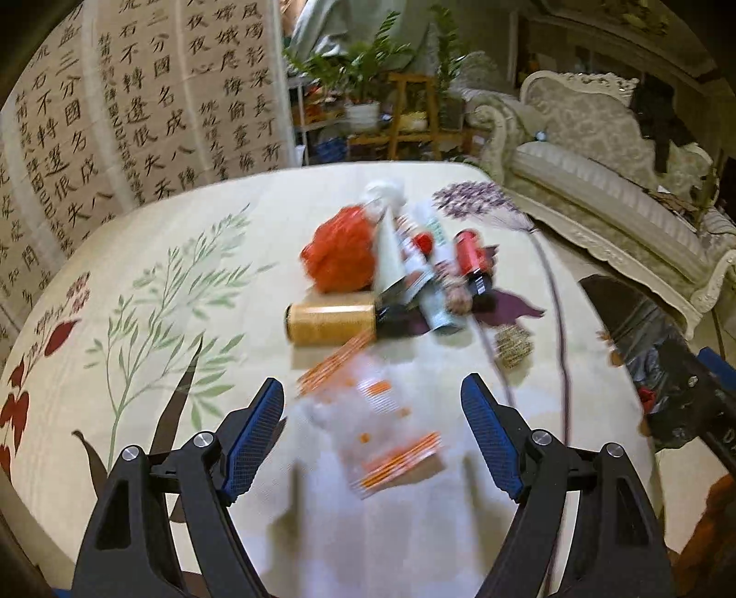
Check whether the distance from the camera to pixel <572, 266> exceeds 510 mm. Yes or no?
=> yes
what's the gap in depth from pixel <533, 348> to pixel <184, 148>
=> By about 483 mm.
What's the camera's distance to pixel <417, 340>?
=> 171 mm from the camera.
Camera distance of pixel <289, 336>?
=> About 160 mm.
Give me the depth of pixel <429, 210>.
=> About 248 mm from the camera.
